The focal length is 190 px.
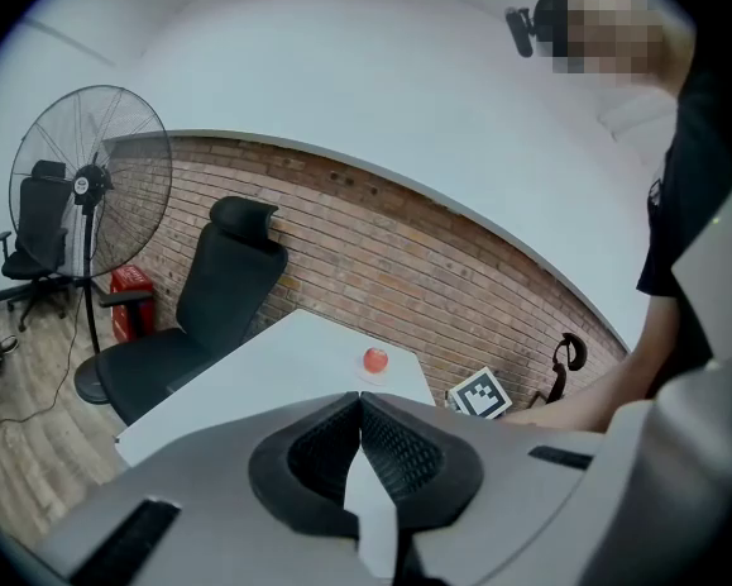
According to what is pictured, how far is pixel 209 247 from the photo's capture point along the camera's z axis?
716 mm

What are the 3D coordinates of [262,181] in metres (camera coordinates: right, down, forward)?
(-0.501, -0.550, 0.786)

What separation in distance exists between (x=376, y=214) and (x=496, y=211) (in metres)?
0.519

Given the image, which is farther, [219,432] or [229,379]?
[229,379]

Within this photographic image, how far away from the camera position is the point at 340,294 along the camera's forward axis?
88.1cm

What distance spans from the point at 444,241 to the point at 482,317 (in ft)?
1.448

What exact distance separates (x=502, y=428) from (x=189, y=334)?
1122mm

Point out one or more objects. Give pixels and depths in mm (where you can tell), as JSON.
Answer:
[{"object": "pedestal fan", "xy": [90, 180]}, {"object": "black office chair", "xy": [209, 306], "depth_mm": 686}]

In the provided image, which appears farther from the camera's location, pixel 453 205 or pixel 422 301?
pixel 422 301

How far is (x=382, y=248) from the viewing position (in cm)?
84.8

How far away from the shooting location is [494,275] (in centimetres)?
87.0

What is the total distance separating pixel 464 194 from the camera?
0.678 m

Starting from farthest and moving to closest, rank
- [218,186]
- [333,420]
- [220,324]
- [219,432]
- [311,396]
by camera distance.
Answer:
[218,186] → [220,324] → [311,396] → [333,420] → [219,432]

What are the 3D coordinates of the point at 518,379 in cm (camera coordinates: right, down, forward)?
(99.3, 54.8, 99.0)

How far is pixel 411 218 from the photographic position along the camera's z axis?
0.825 meters

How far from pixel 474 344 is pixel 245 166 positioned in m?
1.516

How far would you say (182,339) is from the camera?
2.170 ft

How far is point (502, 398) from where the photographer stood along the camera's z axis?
20.9cm
